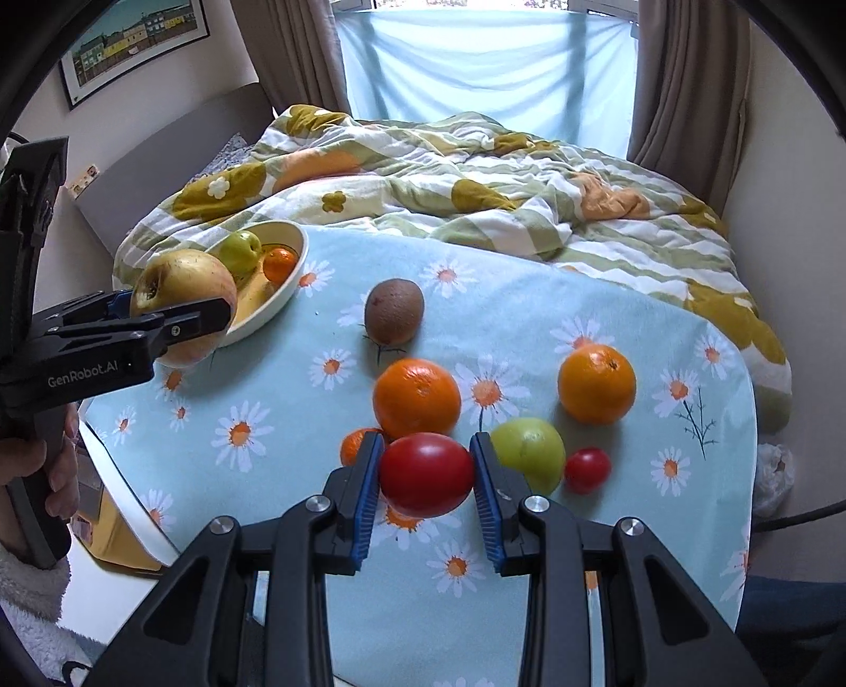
### Relative to the brown kiwi, tell me if the light blue daisy-print cloth seen at (242, 435) is right or left in the image.
Left.

### Camera directions only: what left/right, up/down and forward/back move takes the red tomato seen at (424, 471) to the brown kiwi seen at (395, 302)?
23 millimetres to the left, 82 millimetres up and 155 millimetres forward.

### Image-space vertical direction needed to move the brown kiwi onto the light blue daisy-print cloth seen at (242, 435): up or down?
Down.

### can you tell me if the brown kiwi is down or up from the small green fruit seen at (527, 444) in the picture?
Up.

### I'm curious, is the brown kiwi narrower than 30 millimetres? Return a boolean.
False

### does moving the light blue daisy-print cloth seen at (242, 435) to the red tomato seen at (424, 471) mean bringing it closer to the camera or farther from the camera?
Closer.

### For a robot that picked up the small green fruit seen at (527, 444), which way would it carry it to reach the brown kiwi, left or right in the frame?
Left.

